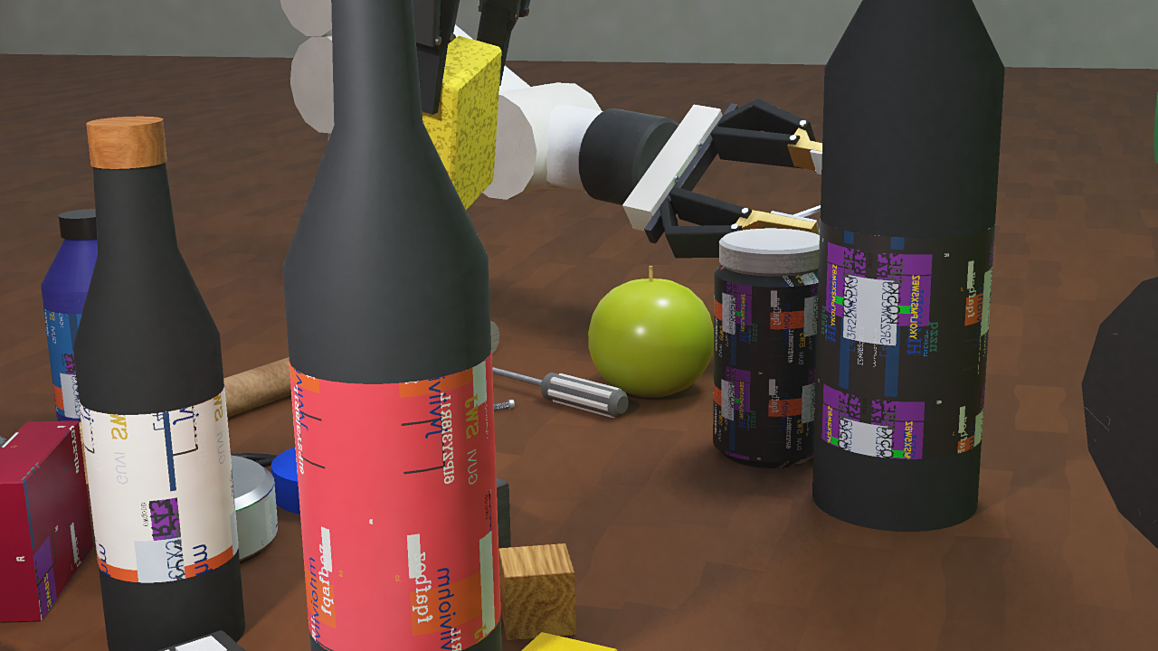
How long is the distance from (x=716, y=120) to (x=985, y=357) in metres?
0.367

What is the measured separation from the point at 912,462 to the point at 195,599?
356 mm

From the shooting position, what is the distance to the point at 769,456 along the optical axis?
82.7 centimetres

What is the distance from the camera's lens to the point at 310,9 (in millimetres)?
1187

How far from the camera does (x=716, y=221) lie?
1.005 meters

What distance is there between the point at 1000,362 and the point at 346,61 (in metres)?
0.651

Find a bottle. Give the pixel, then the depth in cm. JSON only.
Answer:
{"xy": [153, 410], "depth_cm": 59.3}

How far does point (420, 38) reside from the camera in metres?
0.746

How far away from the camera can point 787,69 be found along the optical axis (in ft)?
9.727

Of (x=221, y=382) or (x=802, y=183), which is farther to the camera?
(x=802, y=183)

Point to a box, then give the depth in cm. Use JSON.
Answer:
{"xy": [41, 517], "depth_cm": 66.9}

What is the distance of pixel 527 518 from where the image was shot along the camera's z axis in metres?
0.771

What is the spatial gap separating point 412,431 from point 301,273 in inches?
2.70

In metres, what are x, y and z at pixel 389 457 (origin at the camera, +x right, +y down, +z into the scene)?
(-0.068, 0.048, 0.520)

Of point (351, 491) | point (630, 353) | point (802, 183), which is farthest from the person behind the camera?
point (802, 183)

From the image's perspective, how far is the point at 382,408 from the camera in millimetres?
515

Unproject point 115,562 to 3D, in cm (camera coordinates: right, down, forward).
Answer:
(-19.7, 10.1, 61.4)

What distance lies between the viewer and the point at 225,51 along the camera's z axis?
3.449 m
